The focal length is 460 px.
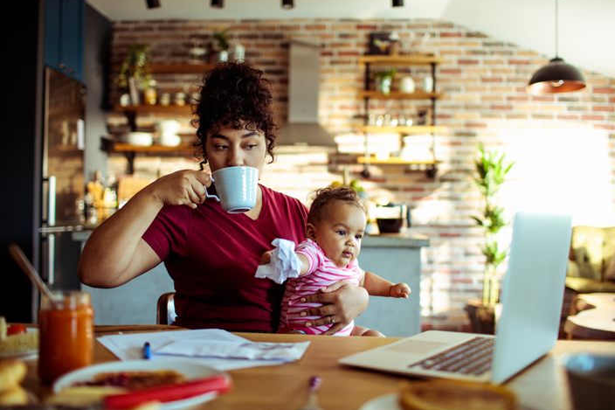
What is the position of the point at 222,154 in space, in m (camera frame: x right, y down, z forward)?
(-0.25, -0.15, 1.34)

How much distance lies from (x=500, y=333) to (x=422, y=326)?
4065mm

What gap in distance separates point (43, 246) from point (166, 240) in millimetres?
2477

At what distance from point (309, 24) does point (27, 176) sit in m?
2.96

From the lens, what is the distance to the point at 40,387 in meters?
0.66

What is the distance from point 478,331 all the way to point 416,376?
3.73 meters

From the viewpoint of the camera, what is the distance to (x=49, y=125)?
3.33 metres

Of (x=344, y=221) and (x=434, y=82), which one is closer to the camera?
(x=344, y=221)

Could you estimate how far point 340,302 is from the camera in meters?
1.19

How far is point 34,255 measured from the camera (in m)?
3.23

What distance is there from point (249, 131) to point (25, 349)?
2.61ft

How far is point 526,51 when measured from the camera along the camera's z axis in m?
4.58

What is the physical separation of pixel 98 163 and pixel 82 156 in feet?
1.69

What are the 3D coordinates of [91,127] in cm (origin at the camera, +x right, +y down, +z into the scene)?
(-208, -75, 442)

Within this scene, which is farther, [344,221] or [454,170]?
[454,170]

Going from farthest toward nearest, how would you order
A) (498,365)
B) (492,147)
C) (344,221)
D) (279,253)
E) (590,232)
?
1. (492,147)
2. (590,232)
3. (344,221)
4. (279,253)
5. (498,365)

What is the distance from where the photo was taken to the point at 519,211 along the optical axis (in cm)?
59

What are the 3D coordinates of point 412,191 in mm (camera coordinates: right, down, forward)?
(1061, -141, 4614)

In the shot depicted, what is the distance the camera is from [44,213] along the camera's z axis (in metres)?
3.31

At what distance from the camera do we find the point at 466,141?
4598mm

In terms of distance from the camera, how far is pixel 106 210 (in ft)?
13.5

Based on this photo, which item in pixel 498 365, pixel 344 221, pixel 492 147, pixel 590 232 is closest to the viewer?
pixel 498 365
